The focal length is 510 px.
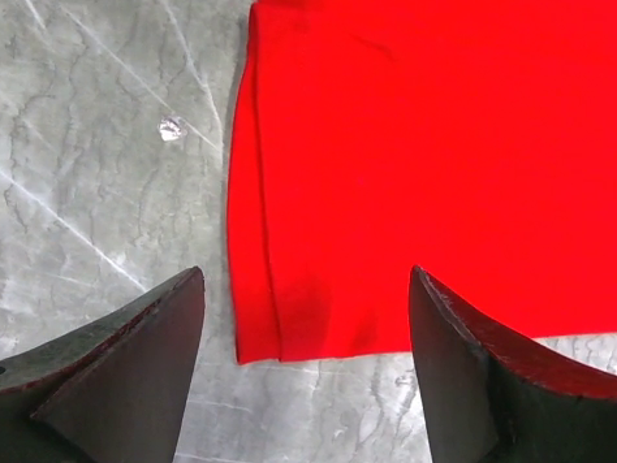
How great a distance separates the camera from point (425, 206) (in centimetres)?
19.8

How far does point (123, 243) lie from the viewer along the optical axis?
176 mm

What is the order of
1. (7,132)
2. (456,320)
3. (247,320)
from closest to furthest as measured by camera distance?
(456,320) < (7,132) < (247,320)

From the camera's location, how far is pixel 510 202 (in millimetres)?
206

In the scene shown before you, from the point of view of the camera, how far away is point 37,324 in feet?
0.574

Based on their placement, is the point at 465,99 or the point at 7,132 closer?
the point at 7,132

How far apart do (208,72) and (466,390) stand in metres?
0.131

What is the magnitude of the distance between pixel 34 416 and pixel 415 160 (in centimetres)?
15.6

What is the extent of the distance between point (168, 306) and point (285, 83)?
0.303 ft

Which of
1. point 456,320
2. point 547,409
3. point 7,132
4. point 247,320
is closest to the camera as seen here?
point 547,409

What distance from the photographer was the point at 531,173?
20.5 centimetres

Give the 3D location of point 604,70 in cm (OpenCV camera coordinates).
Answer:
(12.1, -6.6, 20.4)

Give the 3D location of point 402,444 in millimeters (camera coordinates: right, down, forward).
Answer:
(41, 92, 222)

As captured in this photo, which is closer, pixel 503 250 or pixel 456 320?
pixel 456 320

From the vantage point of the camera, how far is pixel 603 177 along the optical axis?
21.4 centimetres

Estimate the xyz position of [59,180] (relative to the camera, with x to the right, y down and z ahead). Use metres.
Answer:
(-0.081, -0.017, 0.167)

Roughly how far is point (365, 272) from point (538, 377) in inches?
5.02

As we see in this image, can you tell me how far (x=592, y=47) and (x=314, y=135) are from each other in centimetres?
12.1

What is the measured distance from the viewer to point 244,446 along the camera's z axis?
0.668 ft

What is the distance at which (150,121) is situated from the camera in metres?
0.170

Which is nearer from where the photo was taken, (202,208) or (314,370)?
(202,208)

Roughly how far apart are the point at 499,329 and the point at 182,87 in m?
0.126

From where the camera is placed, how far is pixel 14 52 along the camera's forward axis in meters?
0.156
